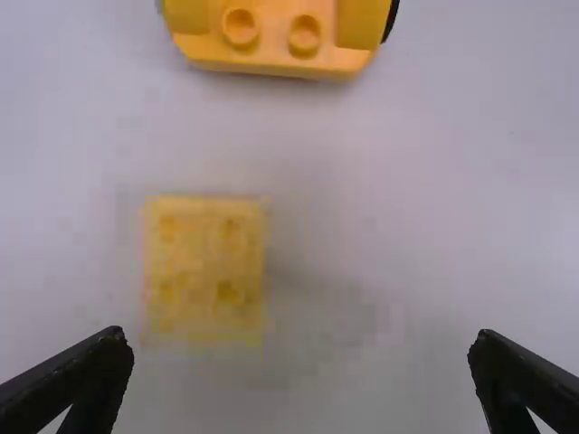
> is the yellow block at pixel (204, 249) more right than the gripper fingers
no
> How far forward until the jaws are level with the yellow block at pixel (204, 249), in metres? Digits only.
0.012
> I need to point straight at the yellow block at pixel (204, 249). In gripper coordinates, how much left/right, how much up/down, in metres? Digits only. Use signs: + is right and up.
[-0.026, 0.024]
